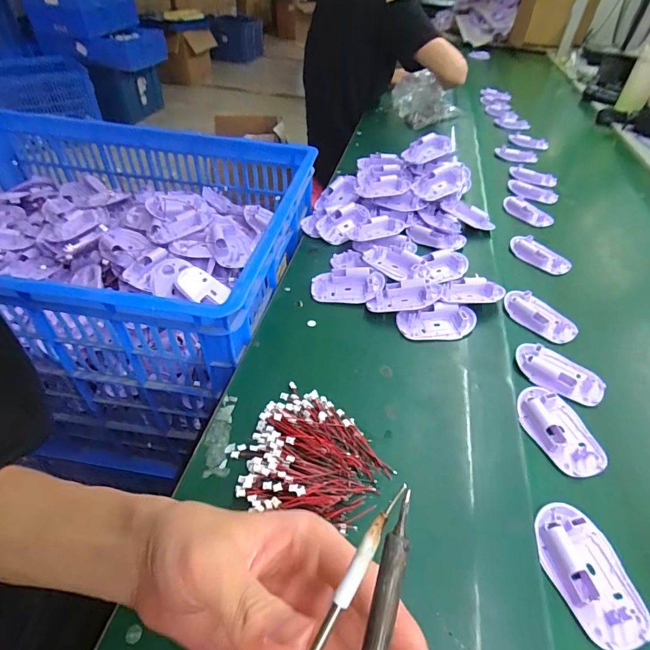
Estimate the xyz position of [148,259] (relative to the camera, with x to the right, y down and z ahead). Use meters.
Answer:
(-0.238, -0.090, 0.550)

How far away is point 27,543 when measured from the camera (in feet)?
0.841

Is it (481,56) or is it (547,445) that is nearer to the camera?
(547,445)

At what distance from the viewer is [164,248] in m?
0.578

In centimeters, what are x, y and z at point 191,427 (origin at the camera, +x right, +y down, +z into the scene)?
(-19.6, 15.1, 59.7)

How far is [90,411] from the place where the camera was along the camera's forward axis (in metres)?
0.605

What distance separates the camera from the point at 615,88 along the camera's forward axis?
1.144 m

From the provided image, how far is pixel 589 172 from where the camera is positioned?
1.104 metres

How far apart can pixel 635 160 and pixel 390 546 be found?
1.259 m

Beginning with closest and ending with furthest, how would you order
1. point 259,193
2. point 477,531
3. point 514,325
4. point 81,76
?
1. point 477,531
2. point 514,325
3. point 259,193
4. point 81,76

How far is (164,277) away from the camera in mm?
535

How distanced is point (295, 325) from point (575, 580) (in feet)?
1.179

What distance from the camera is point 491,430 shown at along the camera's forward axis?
0.387 metres

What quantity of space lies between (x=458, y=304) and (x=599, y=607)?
0.312 meters

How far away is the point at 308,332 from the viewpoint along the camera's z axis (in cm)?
49.1

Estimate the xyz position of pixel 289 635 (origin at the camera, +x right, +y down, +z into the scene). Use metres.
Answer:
(-0.012, 0.102, 0.131)

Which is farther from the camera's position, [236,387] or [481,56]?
[481,56]

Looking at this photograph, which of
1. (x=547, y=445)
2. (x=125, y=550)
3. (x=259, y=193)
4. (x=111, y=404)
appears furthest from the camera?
(x=259, y=193)

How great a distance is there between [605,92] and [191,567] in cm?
156.9

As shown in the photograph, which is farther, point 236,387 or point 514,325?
point 514,325

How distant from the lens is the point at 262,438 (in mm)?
370

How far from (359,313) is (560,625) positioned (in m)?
0.347

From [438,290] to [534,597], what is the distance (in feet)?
1.054
